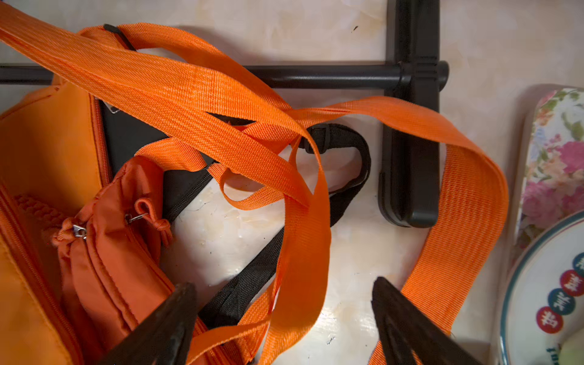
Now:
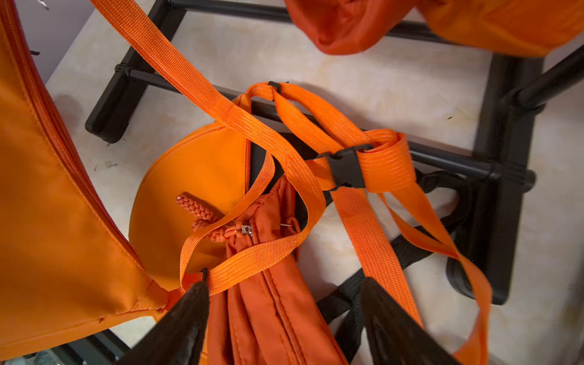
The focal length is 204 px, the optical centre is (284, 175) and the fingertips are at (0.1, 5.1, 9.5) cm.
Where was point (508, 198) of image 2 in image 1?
[423, 102]
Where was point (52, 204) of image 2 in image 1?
out of view
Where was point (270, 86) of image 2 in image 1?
[108, 32]
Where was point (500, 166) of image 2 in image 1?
[409, 65]
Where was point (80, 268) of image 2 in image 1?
out of view
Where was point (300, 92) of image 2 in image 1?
[162, 34]
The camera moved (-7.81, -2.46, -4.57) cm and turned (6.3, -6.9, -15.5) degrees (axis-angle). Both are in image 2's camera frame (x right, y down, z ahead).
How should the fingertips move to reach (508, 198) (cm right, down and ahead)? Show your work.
In image 1: (423, 102)
Lens distortion: small
Corrected for the turn = (423, 102) rotated by (-6.3, 6.9, 15.5) degrees = (471, 166)
Shift in x = 471 - 508 = -37 px
Pixels from centre = 471 - 284 = 187 px
Depth = (focal length * move right - pixels from centre * move ahead) / shift = (204 * (-7.81) - 187 * (-4.57)) / (-37) = (-1593.24 - (-854.59)) / (-37) = -738.65 / (-37) = 20.0 cm
Right of the camera ~ 22.0 cm
Down from the camera ~ 2.1 cm
From the fingertips = (right, down, depth) - fingertips = (22.0, 2.1, 20.0) - (0.1, 5.1, 9.5) = (21.9, -3.0, 10.5) cm
Would closing now pinch that exact spot? no
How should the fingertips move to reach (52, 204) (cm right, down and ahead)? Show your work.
In image 1: out of view, so can't triangulate
Depth by eye ~ 15.4 cm
Right of the camera ~ -17.5 cm
Down from the camera ~ 2.0 cm
From the fingertips = (right, down, depth) - fingertips = (-17.5, 2.0, 15.4) - (0.1, 5.1, 9.5) = (-17.6, -3.1, 5.9) cm
Would closing now pinch that exact spot? no
